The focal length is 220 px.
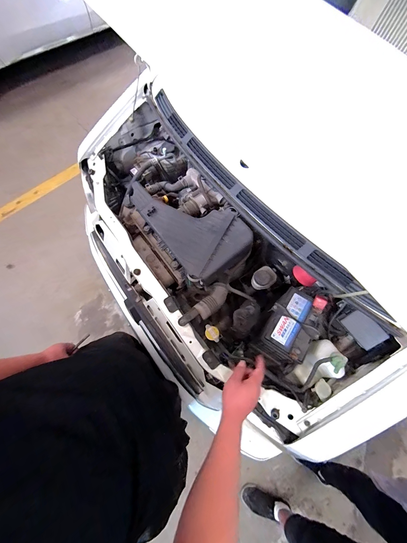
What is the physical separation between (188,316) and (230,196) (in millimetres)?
417

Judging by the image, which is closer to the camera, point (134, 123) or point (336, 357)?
point (336, 357)

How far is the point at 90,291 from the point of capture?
172.4cm

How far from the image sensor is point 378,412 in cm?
56.1

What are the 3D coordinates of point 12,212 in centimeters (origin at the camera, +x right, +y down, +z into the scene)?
(-174.5, -54.3, 204.5)

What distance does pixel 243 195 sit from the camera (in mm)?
707

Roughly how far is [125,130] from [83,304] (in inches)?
49.90

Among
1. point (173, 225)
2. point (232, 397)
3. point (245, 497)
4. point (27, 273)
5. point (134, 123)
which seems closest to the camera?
point (232, 397)

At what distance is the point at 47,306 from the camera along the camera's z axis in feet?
5.641

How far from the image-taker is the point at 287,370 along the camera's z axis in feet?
2.115

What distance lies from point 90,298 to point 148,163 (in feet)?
3.890

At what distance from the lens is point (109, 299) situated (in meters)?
1.706

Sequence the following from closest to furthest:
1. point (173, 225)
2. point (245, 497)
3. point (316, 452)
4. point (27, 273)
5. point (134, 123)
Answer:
point (316, 452)
point (173, 225)
point (134, 123)
point (245, 497)
point (27, 273)

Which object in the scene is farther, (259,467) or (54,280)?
(54,280)

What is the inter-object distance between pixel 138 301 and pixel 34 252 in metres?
1.590

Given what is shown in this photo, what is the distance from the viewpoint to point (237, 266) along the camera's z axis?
0.859 metres

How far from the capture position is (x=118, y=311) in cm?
165.8

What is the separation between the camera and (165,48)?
0.897m

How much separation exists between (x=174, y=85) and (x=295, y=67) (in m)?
0.586

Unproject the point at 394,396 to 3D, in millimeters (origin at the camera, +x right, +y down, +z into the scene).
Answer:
(473, 311, 555)

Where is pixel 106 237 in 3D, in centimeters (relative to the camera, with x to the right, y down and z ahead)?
(-42.6, -14.9, 98.5)

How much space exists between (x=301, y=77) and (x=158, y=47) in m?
0.696
